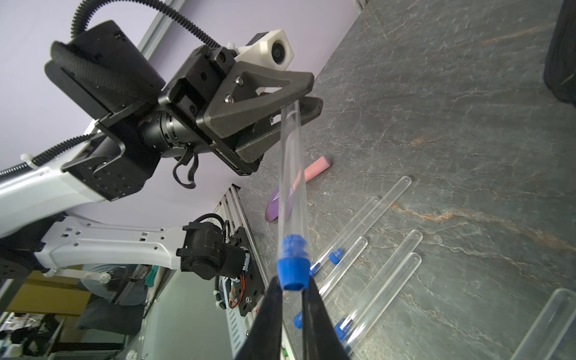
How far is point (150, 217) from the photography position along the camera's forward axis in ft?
2.20

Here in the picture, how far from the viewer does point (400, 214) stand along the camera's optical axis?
0.28 m

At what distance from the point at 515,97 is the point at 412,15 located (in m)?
0.31

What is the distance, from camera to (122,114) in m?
0.18

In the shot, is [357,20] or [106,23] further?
[357,20]

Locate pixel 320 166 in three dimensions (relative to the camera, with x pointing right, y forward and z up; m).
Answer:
(0.063, 0.406, 0.016)

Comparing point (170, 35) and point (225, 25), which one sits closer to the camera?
point (170, 35)

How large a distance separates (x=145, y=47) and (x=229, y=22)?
214 millimetres

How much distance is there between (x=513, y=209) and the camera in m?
0.20

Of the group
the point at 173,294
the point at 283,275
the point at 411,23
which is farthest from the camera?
the point at 173,294

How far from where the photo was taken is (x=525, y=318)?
16.9cm

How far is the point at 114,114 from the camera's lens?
0.577 feet

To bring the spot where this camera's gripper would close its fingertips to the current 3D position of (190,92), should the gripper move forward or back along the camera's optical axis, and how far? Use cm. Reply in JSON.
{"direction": "forward", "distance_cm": 6.0}

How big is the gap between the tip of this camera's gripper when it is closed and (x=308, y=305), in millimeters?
20

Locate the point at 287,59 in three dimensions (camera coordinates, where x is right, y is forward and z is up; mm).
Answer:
(-2, 217, 116)

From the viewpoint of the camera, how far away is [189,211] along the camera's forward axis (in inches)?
28.01

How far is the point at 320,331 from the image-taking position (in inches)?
2.61

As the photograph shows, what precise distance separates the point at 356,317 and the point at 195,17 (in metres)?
0.67

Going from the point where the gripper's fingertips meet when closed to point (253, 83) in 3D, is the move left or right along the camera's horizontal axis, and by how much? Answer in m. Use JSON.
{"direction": "left", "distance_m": 0.031}

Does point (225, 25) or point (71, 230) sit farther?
point (225, 25)

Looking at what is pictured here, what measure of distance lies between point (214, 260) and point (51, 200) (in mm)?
244

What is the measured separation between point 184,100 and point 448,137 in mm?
322

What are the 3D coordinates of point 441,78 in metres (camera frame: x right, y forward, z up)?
(0.243, 0.324, 0.145)

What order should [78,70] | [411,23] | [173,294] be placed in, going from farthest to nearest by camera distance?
[173,294], [411,23], [78,70]

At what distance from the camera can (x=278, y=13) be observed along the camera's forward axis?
0.56m

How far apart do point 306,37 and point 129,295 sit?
1.39 m

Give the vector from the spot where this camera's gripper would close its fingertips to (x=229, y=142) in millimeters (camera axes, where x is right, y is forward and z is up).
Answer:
(-51, 73, 76)
